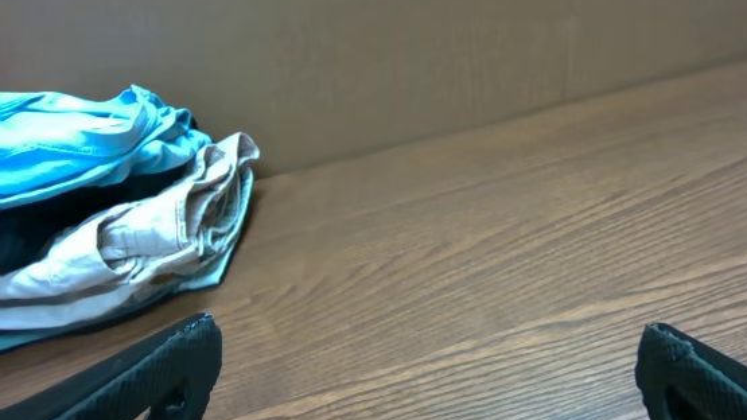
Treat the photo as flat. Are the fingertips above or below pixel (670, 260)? below
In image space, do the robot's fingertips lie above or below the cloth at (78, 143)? below
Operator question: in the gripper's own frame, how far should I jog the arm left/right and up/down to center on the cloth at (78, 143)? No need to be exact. 27 cm left / 5 cm down
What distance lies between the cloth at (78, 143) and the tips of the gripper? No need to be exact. 36 cm
